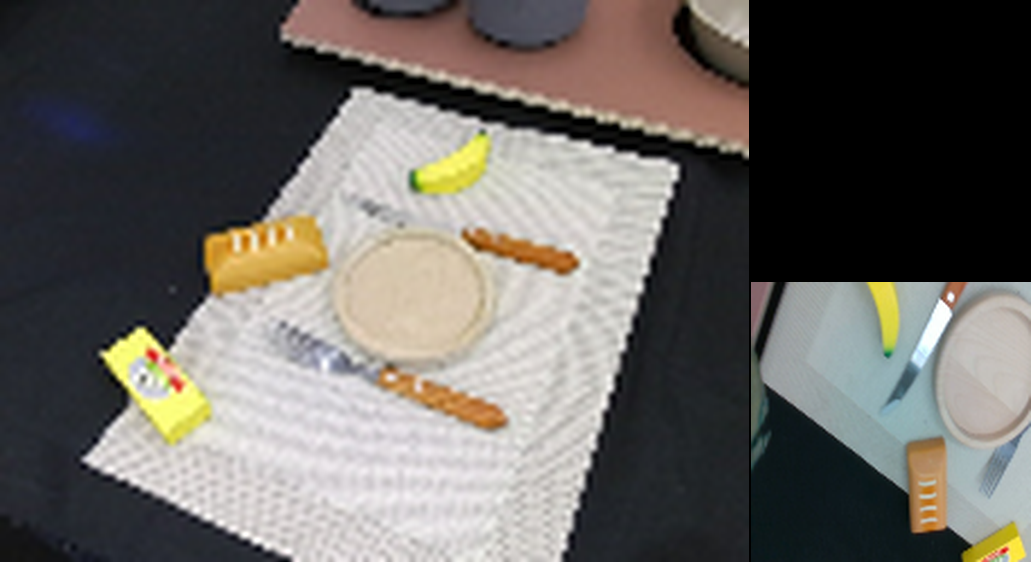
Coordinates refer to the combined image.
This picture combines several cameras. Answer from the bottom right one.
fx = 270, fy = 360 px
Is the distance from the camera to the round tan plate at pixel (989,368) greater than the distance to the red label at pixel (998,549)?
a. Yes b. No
b. No
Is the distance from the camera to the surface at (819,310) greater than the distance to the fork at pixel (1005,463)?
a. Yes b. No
b. No
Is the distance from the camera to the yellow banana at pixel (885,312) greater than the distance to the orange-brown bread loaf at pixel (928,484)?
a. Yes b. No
b. No
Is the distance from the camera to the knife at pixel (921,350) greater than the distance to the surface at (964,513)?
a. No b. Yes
a. No
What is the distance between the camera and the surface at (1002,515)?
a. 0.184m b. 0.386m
b. 0.386m
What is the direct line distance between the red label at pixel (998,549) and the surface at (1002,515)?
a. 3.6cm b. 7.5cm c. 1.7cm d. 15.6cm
a. 3.6cm
